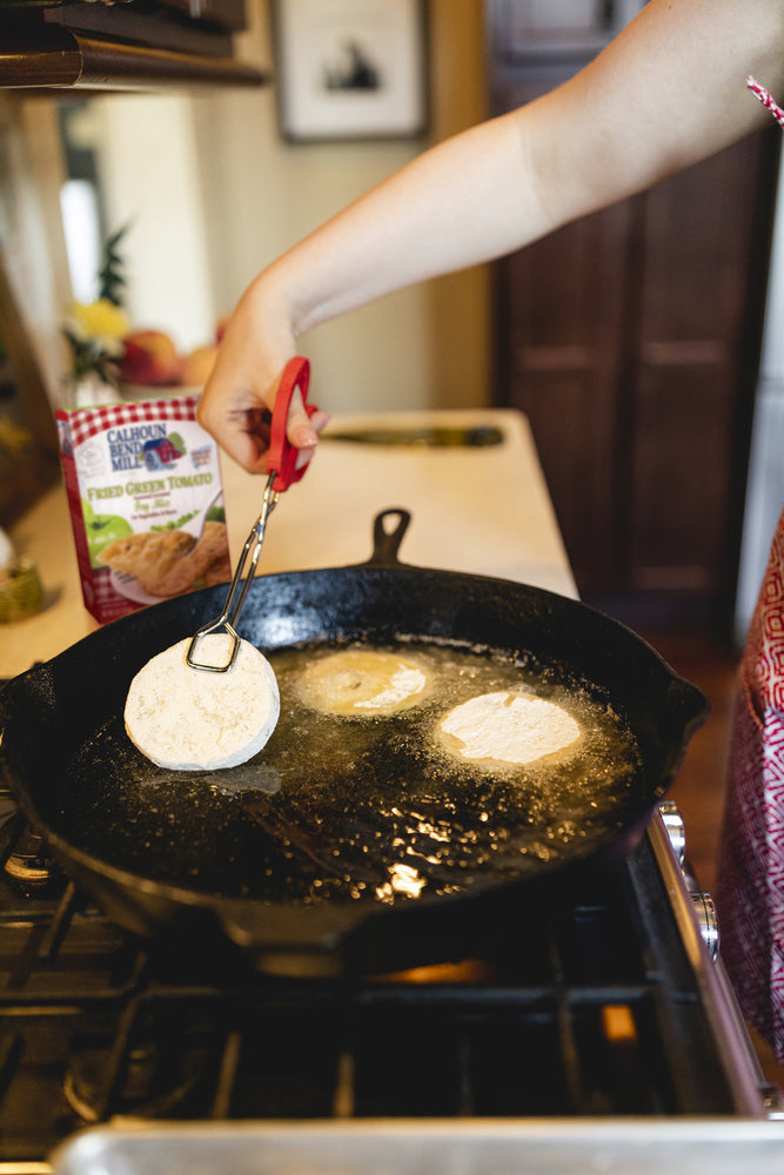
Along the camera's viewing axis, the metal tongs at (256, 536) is 869 millimeters out.
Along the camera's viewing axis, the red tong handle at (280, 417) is 873 millimeters out.
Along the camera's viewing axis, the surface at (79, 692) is 828 millimeters out.
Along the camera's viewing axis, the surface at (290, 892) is 708 millimeters out.
